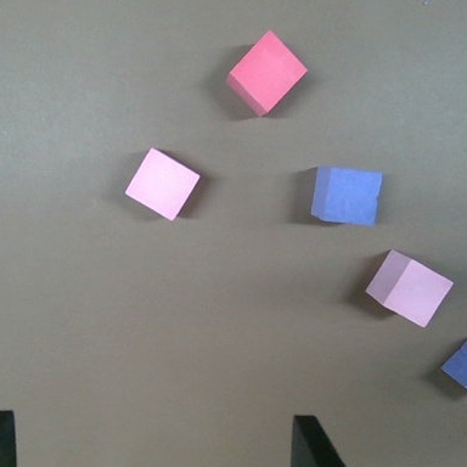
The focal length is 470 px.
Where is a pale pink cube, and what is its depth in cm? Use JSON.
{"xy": [162, 184], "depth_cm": 53.1}
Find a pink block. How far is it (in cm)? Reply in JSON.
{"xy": [268, 73], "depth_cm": 50.3}
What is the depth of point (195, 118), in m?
0.573
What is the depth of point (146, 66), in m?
0.563
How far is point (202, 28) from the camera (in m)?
0.552
